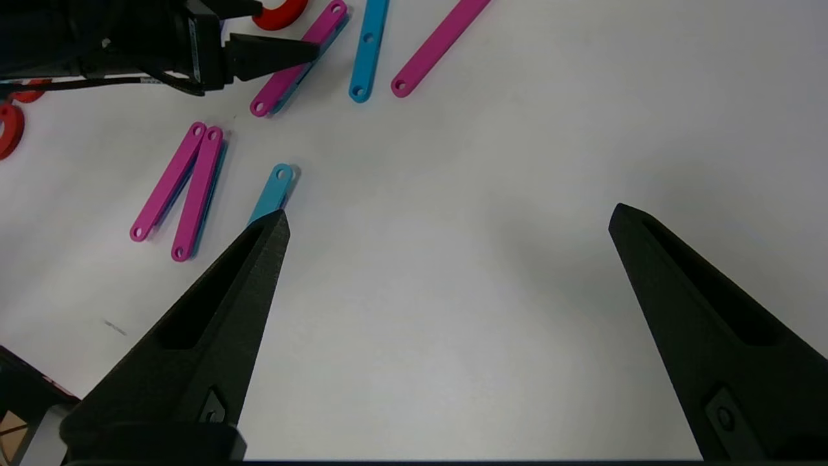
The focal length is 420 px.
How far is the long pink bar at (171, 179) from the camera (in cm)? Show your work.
Real span ≈ 13.0 cm
Opposite edges: (135, 241), (204, 124)
Apparent span = √((204 − 135)² + (241 − 124)²) = 136 px
Depth = focal length × real span ÷ apparent span = 420 × 13.0 ÷ 136 = 40.1 cm
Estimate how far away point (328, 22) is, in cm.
37.7
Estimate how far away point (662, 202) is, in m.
0.28
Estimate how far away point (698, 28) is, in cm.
29.8
